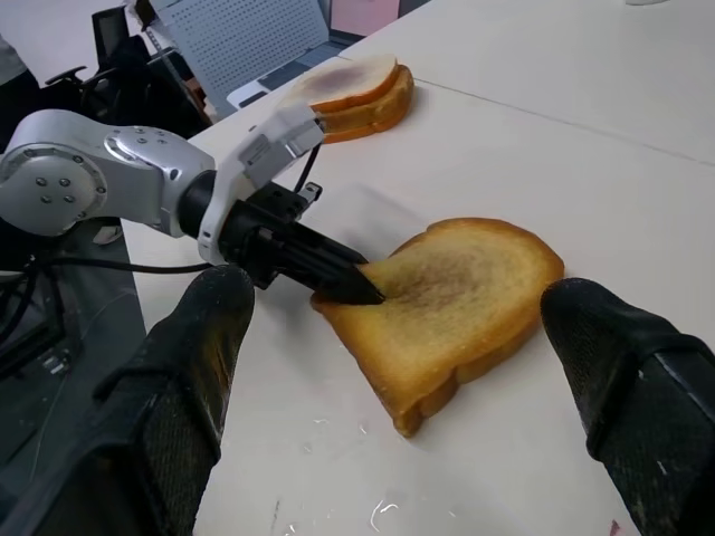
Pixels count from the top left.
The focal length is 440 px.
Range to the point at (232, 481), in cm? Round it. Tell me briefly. Estimated at 25 cm.
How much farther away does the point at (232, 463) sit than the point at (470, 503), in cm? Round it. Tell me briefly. My estimate is 6 cm.
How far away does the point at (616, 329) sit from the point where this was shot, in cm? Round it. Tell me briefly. About 7 cm.
